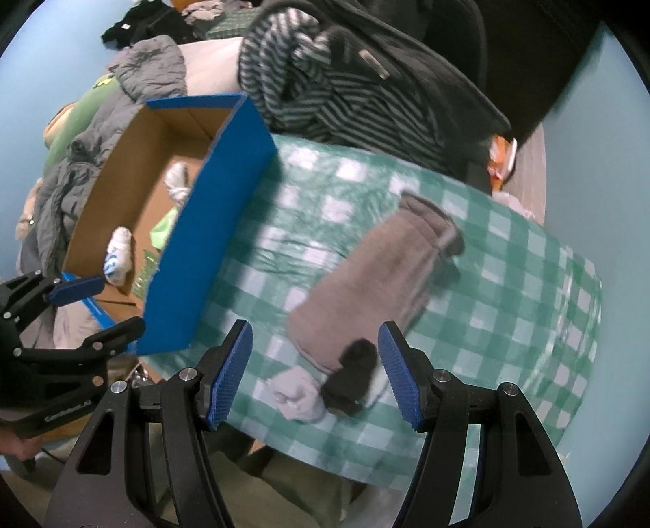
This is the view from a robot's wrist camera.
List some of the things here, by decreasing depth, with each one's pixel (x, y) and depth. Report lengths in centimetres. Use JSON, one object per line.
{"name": "orange plastic package", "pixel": [502, 152], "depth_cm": 60.4}
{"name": "striped cloth", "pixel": [287, 68], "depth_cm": 37.0}
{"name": "green cloth", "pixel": [159, 234], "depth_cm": 31.8}
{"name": "white rolled sock", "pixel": [118, 262], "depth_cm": 29.7}
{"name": "white rolled sock", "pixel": [176, 180], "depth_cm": 29.5}
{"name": "green cloth", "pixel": [518, 306], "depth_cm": 23.4}
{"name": "brown folded cloth", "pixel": [387, 276], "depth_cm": 23.3}
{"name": "blue cardboard box", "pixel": [226, 147], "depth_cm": 23.0}
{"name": "white rolled sock", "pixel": [295, 392], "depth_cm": 22.2}
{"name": "black sock", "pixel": [342, 391], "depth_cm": 21.2}

